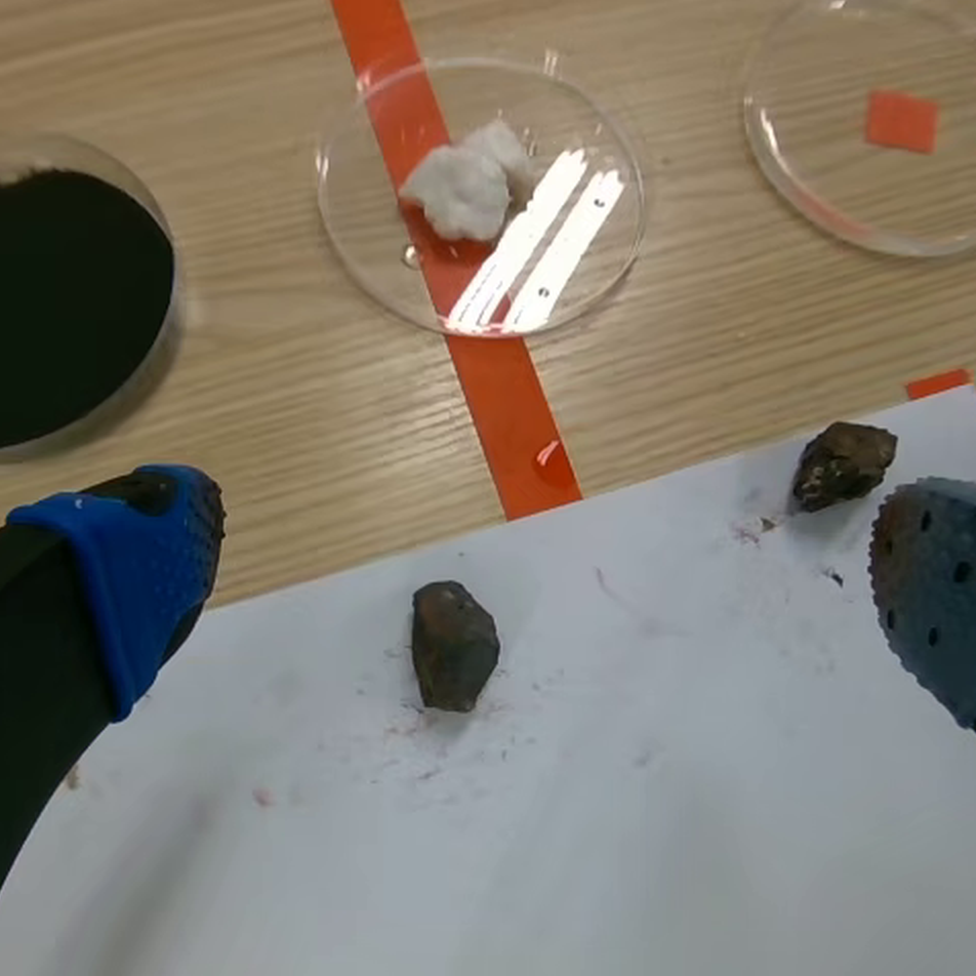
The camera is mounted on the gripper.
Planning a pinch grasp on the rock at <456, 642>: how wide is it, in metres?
0.02 metres
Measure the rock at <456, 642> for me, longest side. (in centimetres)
3 centimetres
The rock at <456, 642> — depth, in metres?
0.17 metres
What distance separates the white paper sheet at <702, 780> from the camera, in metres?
0.19 metres
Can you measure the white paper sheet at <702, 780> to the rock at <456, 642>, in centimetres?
7 centimetres
